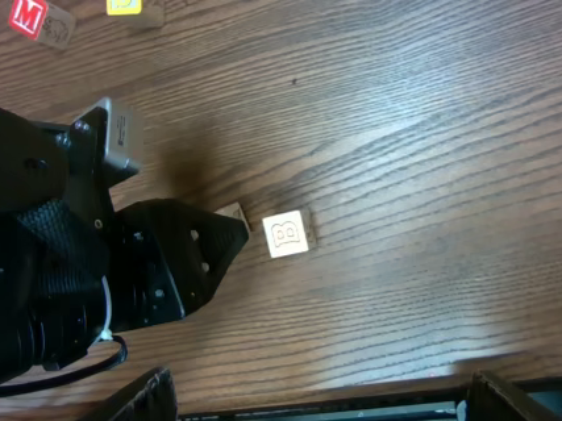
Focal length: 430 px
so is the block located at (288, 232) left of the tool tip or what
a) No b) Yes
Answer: b) Yes
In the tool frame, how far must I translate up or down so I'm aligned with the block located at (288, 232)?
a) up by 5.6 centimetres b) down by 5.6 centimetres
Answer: b) down by 5.6 centimetres
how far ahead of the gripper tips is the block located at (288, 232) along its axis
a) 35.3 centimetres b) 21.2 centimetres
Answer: b) 21.2 centimetres
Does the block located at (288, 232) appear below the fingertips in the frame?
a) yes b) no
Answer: b) no
